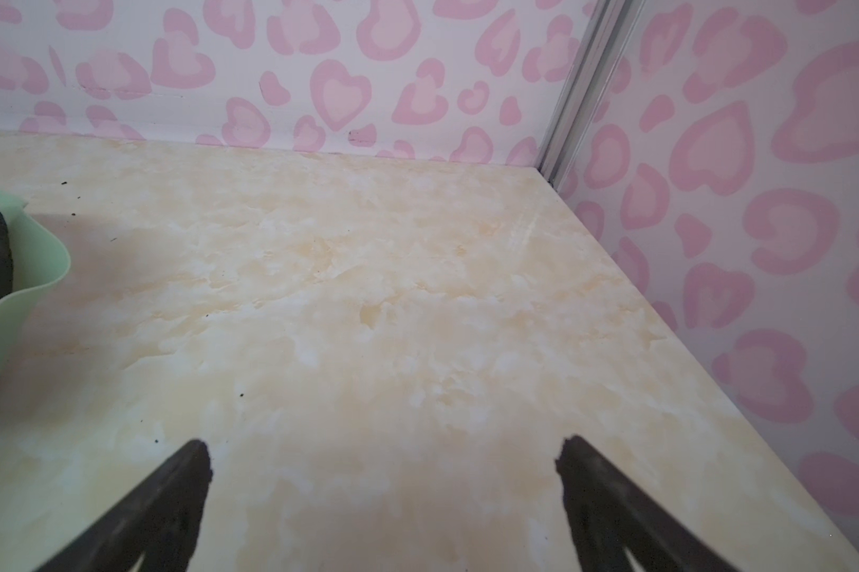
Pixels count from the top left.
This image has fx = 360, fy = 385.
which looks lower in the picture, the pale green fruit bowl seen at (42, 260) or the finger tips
the finger tips
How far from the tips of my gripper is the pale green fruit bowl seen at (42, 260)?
200 millimetres
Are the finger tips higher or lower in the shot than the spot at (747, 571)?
higher
